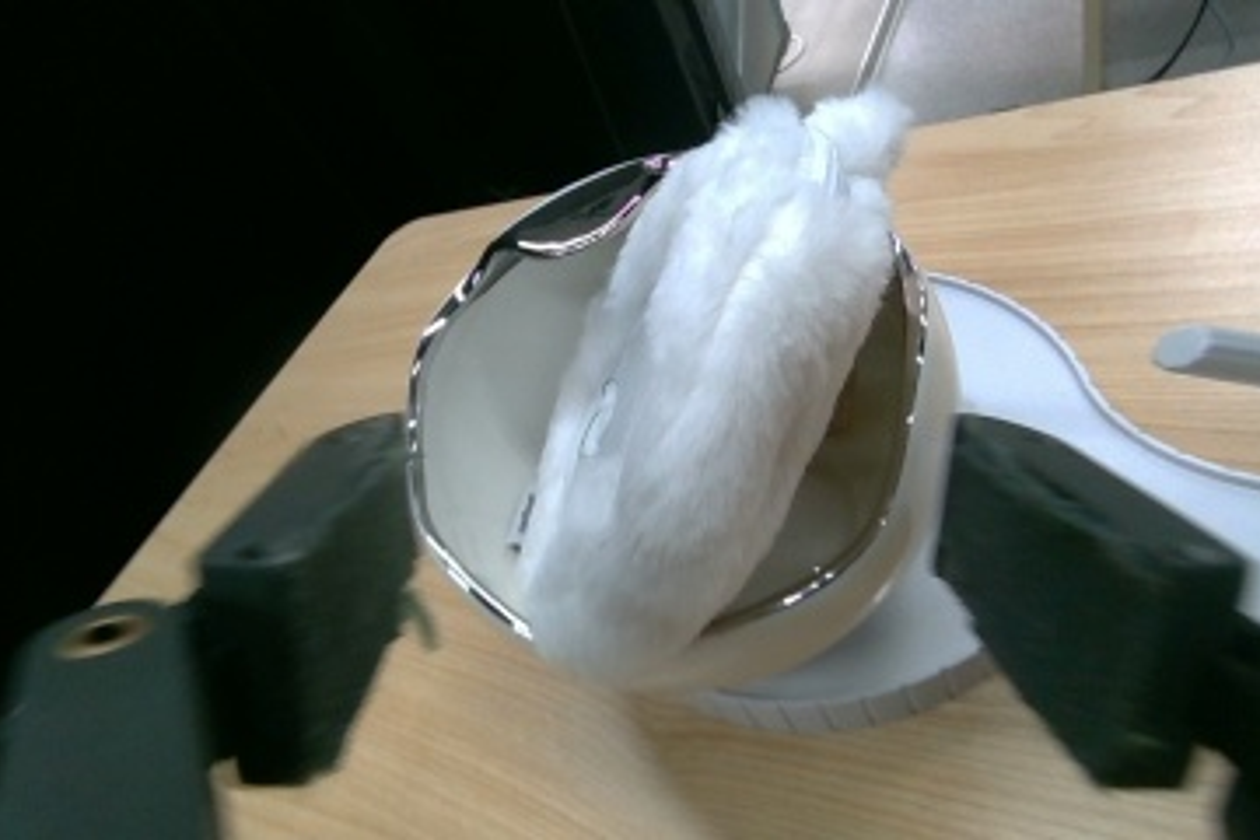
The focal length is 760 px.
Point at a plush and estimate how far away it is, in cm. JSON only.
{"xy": [736, 306], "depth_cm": 11.0}
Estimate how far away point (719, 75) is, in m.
1.380
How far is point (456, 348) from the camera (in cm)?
21.0
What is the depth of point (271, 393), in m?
0.457
